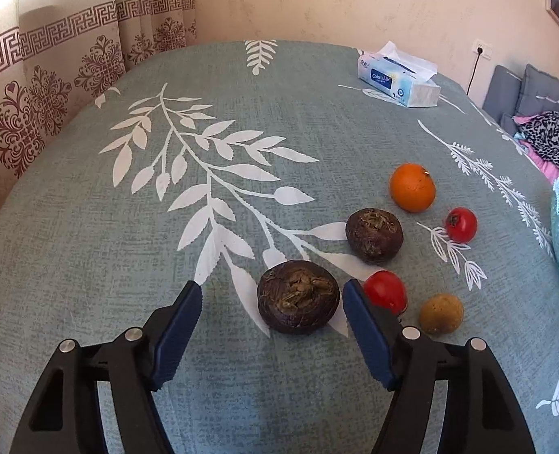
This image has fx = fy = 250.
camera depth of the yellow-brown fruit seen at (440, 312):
11.3 centimeters
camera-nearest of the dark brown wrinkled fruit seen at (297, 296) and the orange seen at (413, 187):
The dark brown wrinkled fruit
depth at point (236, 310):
12.8 centimeters
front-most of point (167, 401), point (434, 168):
Point (167, 401)
